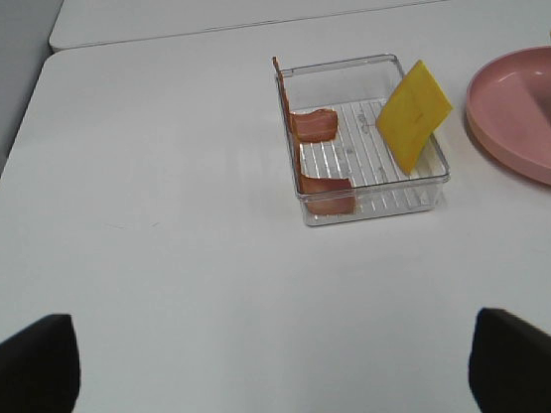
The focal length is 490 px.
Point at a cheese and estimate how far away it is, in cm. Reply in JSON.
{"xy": [418, 106], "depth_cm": 46.7}
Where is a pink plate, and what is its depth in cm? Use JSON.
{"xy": [528, 104], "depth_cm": 53.2}
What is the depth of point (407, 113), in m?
0.481
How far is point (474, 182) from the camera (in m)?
0.474
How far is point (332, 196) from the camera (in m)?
0.430
